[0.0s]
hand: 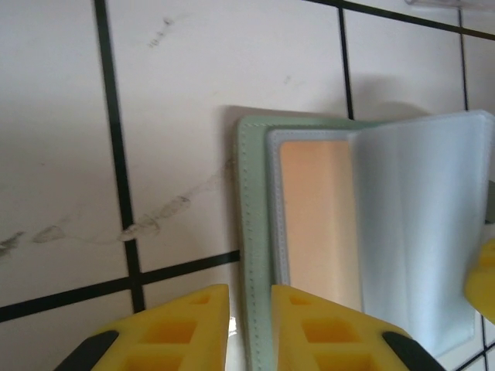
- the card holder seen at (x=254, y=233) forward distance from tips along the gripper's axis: 2.2 centimeters
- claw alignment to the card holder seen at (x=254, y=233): 0.2 centimeters to the right and 0.9 centimeters up
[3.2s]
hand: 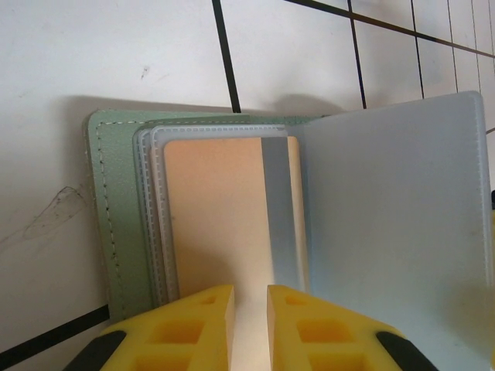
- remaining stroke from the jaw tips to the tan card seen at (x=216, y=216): 1.2 centimeters
